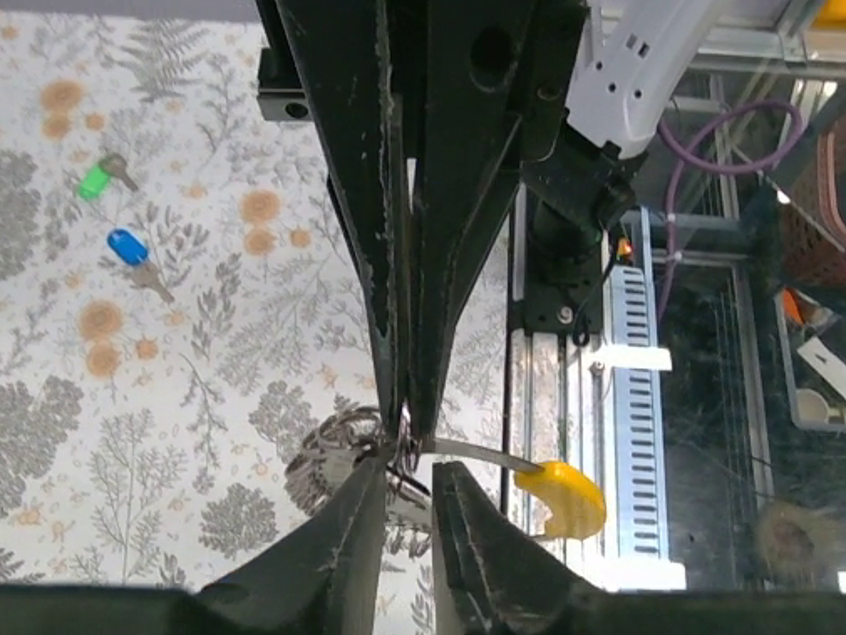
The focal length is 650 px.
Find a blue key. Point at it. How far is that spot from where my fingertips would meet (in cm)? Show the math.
Where the fingertips would meet: at (402, 472), depth: about 14.9 cm
Blue key: at (123, 243), depth: about 60.4 cm
Forward = object depth - fingertip depth = 60.4 - 14.9 = 45.5 cm
Right of the fingertips: about -27.3 cm
Down from the fingertips: about -15.6 cm
Distance = sqrt(forward^2 + right^2 + down^2) = sqrt(45.5^2 + (-27.3)^2 + (-15.6)^2) = 55.3 cm
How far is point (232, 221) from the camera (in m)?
0.63
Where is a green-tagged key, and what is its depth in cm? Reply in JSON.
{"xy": [98, 180], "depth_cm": 64.4}
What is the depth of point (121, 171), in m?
0.65
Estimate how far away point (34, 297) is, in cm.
59.6
